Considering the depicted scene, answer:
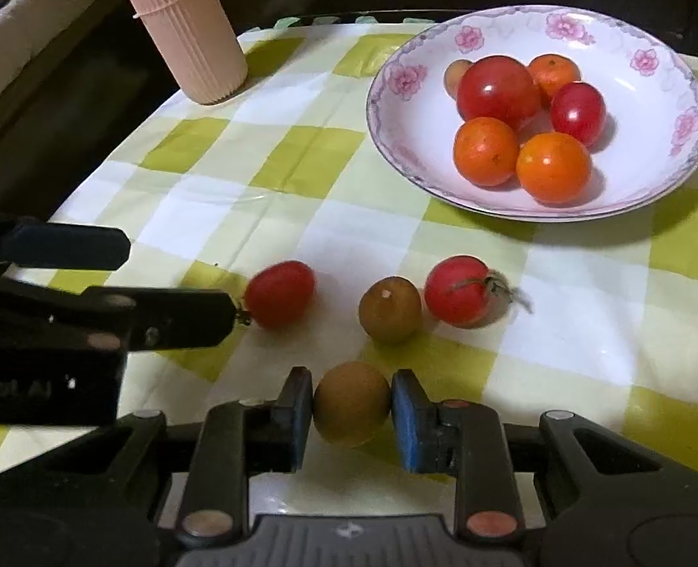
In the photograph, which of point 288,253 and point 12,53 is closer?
point 288,253

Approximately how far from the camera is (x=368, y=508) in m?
0.167

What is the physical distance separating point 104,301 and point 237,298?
0.129 m

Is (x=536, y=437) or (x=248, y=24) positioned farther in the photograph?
(x=248, y=24)

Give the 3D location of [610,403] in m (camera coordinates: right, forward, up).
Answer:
(0.098, 0.161, -0.046)

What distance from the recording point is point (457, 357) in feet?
0.628

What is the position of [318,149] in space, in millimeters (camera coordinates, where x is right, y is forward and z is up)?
(-18, 284, 80)

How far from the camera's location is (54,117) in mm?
368

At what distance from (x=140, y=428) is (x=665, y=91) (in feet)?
0.915

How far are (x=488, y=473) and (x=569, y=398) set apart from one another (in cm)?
11.4

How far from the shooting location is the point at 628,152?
8.23 inches

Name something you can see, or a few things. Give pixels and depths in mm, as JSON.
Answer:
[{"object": "white flowered plate", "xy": [669, 181], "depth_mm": 165}, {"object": "red stemmed tomato", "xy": [458, 298], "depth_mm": 186}, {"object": "oval red tomato", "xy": [280, 292], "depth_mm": 206}, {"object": "tan round fruit", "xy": [351, 403], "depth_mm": 134}, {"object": "brown round fruit", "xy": [390, 309], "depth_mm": 189}]

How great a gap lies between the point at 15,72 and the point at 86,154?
113 mm

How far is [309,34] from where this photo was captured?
373mm

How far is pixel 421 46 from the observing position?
0.877 feet

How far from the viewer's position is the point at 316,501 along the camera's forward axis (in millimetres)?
174

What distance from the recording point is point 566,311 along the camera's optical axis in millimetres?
187

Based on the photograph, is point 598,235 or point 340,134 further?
point 340,134
